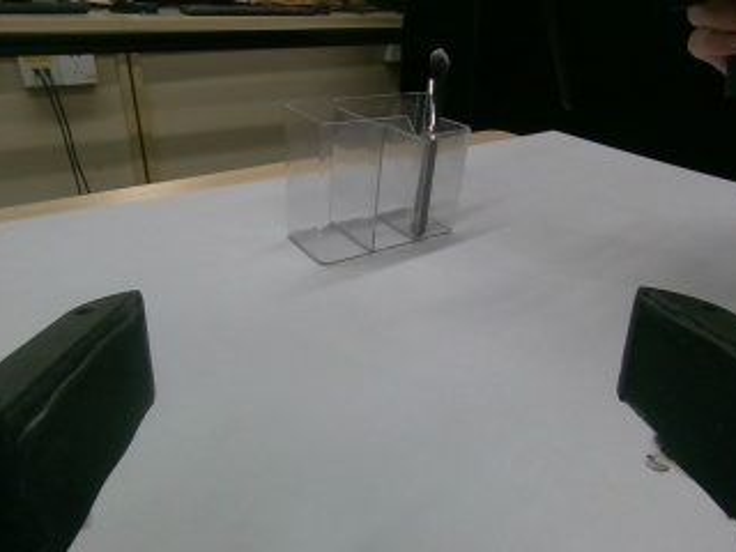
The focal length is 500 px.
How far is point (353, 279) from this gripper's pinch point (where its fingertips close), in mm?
225

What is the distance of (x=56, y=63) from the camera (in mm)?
1209

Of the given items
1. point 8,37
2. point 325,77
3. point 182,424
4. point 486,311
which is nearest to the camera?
point 182,424

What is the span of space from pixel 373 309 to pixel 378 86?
70.07 inches

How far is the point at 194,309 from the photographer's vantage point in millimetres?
295

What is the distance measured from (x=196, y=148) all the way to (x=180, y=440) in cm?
151.2

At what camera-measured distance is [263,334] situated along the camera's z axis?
10.98 inches

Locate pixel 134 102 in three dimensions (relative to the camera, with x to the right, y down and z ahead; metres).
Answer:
(-0.671, -0.499, 1.390)

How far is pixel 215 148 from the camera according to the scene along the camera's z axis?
5.277 feet

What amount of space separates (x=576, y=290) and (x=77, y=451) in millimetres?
332

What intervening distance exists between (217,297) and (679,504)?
9.96 inches

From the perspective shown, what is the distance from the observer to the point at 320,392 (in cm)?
24.5

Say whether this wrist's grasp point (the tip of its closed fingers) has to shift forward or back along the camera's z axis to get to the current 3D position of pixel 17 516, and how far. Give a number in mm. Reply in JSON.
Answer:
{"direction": "back", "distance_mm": 57}

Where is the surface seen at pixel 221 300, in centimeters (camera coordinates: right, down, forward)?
(-9.1, 1.5, 30.5)

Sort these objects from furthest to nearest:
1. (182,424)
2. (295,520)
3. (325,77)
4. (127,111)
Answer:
1. (325,77)
2. (127,111)
3. (182,424)
4. (295,520)

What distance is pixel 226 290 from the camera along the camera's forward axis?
12.37 inches

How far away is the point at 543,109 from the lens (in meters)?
1.245

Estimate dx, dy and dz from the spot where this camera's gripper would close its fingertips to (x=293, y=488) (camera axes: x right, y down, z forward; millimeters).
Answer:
(-32, 77, 83)

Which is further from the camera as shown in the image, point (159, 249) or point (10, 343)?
point (159, 249)

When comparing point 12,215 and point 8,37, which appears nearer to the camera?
point 12,215

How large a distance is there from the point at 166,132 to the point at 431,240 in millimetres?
1340

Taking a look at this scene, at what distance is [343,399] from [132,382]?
16.7 cm

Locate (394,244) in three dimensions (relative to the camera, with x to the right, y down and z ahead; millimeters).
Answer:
(19, -23, 380)

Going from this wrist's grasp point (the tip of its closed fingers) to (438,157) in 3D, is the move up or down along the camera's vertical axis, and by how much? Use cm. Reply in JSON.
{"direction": "up", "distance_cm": 9.3}

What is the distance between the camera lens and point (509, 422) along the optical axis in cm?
23.7

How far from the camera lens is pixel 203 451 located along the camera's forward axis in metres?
0.208

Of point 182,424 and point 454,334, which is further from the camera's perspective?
point 454,334
